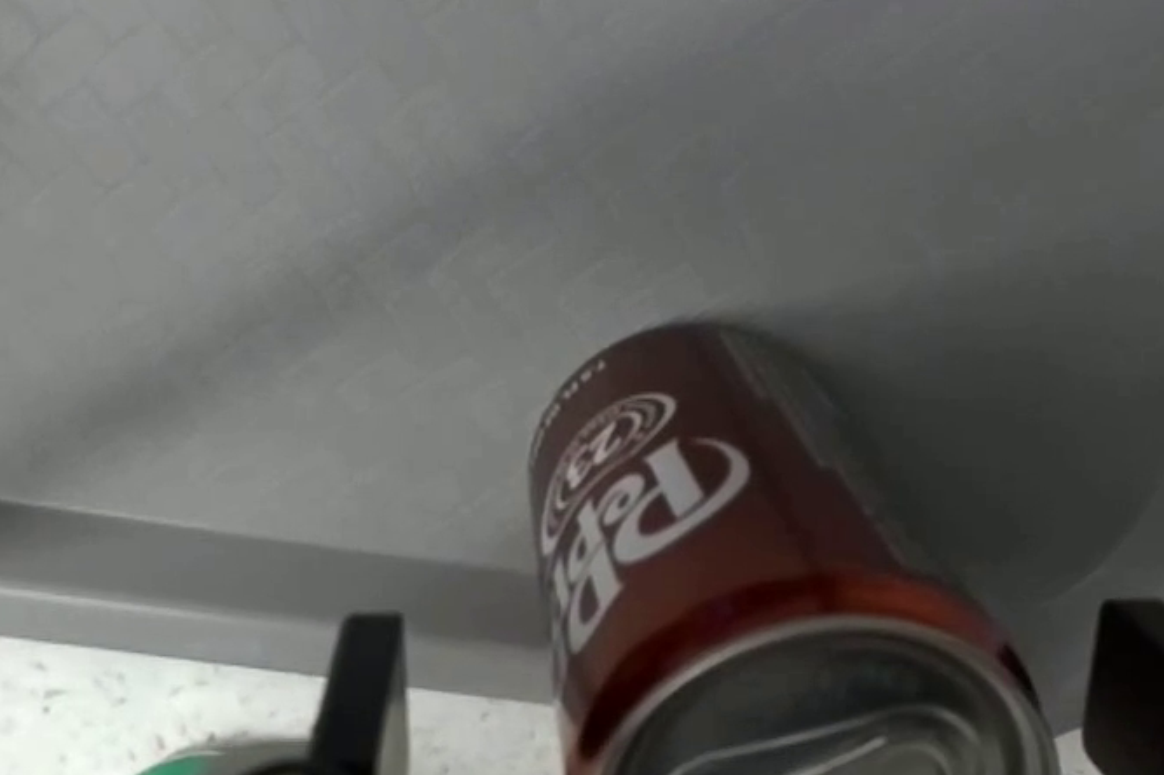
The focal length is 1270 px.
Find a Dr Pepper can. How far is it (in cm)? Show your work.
Location: (744, 566)
Endpoints: (552, 659), (979, 605)
Apparent size = √((979 − 552)² + (659 − 605)²) = 430 px
Physical size ≈ 5.1 cm
Distance = focal length × physical size ÷ apparent size = 1270 × 5.1 ÷ 430 = 15.1 cm
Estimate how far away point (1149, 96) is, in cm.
21.4
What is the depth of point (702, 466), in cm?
17.1
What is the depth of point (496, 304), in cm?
22.5
